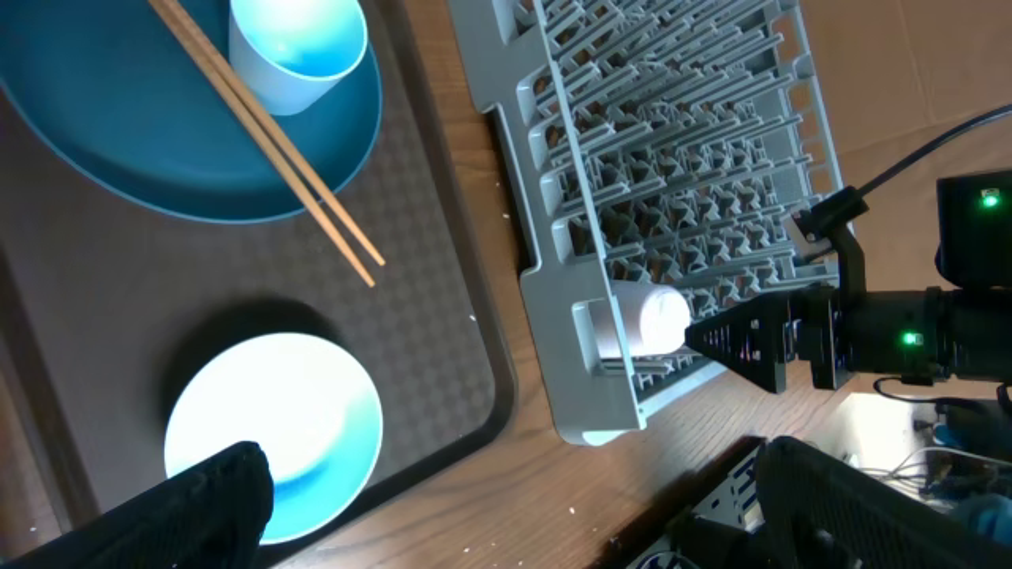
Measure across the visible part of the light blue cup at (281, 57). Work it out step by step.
True span: about 7.8 cm
Endpoints: (230, 57), (362, 57)
Apparent span = 362 - 230 = 132 px
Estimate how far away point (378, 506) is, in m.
0.370
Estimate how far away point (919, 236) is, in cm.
75.0
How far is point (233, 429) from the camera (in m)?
0.322
